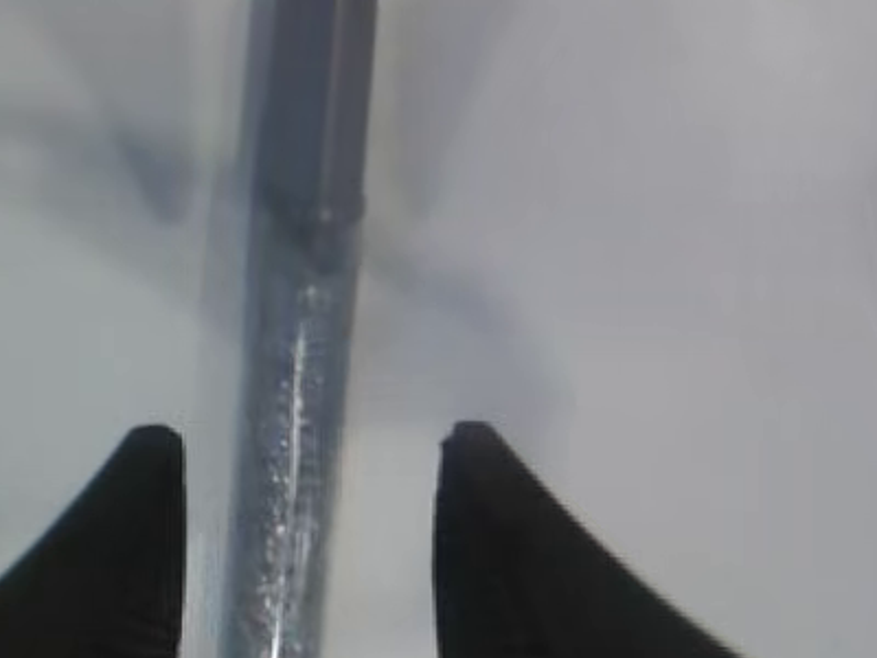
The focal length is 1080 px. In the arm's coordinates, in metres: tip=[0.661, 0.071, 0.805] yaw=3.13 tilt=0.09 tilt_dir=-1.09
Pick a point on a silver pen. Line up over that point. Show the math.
Silver pen: at (301, 452)
Spot straight below the gripper: (318, 384)
Offset right in the picture ~ -0.003 m
Offset up in the picture ~ -0.011 m
Picture right, in the arm's axes = (cos(yaw), sin(yaw)) = (cos(3.13), sin(3.13)) = (-1.000, 0.012)
Picture up, in the arm's axes = (-sin(yaw), cos(yaw)) = (-0.012, -1.000)
Move = offset right * picture right + offset up * picture up = -0.003 * (-1.000, 0.012) + (-0.011) * (-0.012, -1.000) = (0.003, 0.011) m
New position = tip + move = (0.661, 0.071) + (0.003, 0.011) = (0.664, 0.082) m
Length of the move = sqrt(0.003**2 + 0.011**2) = 0.011 m
Lined up already (within 0.02 m)? 0.011 < 0.02, so yes
